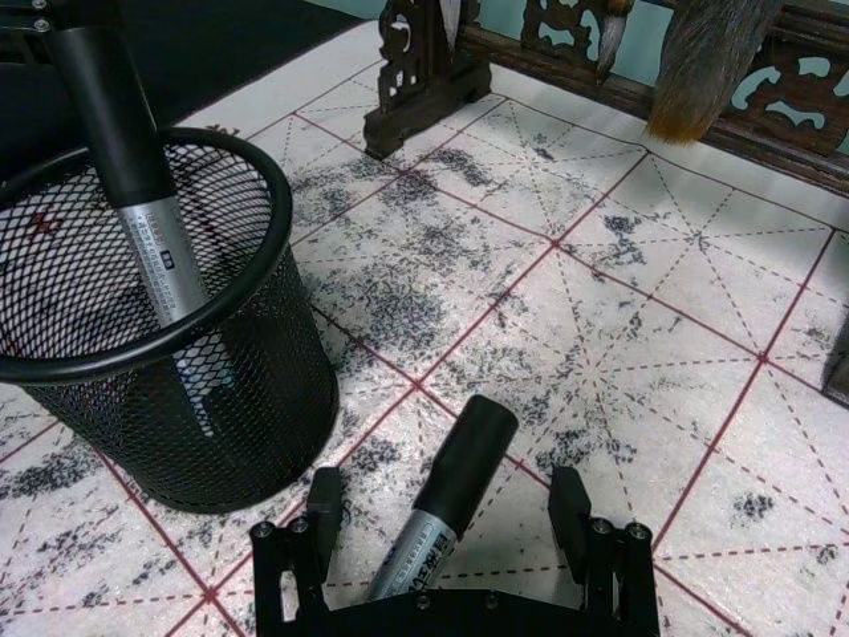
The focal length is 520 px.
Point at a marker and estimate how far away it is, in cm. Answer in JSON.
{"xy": [467, 461], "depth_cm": 17.3}
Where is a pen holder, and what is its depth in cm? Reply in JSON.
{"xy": [81, 365], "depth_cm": 10.6}
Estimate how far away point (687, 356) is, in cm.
21.2
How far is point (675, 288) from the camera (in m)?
0.234
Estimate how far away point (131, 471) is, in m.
0.159
